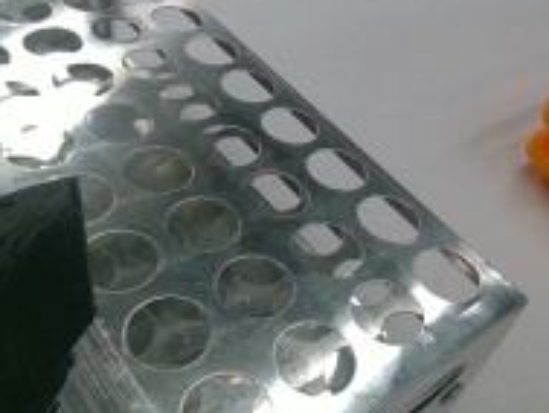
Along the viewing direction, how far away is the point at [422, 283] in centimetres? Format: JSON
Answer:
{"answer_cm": 16.4}
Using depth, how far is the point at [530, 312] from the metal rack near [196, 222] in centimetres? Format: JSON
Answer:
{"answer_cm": 16.3}
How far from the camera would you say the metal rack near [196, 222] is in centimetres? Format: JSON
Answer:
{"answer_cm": 16.6}
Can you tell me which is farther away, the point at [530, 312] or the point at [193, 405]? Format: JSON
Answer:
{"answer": "point at [530, 312]"}
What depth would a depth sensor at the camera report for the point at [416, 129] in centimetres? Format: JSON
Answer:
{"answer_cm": 33.9}
